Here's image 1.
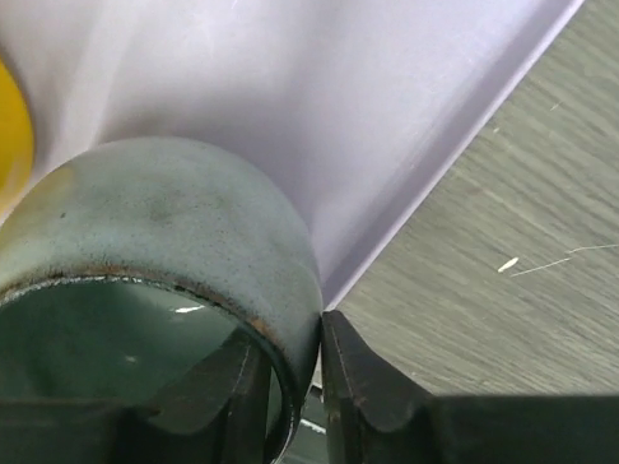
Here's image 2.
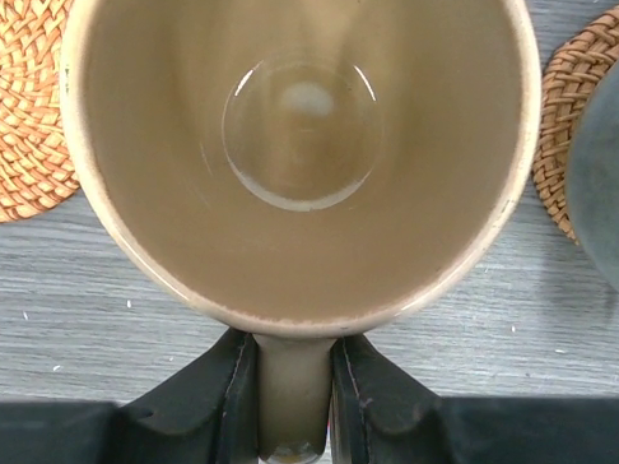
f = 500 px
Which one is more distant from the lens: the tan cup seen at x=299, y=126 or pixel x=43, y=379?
pixel x=43, y=379
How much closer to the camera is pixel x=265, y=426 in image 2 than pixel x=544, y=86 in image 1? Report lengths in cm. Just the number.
4.8
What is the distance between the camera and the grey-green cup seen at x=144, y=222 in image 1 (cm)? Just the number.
10.6
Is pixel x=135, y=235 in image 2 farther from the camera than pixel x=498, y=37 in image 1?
no
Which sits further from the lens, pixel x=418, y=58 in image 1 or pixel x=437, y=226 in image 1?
pixel x=437, y=226 in image 1
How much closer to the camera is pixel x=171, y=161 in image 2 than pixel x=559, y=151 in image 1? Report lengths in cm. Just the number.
5.0
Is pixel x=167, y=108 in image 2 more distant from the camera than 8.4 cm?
yes
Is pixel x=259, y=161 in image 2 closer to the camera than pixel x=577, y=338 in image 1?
yes
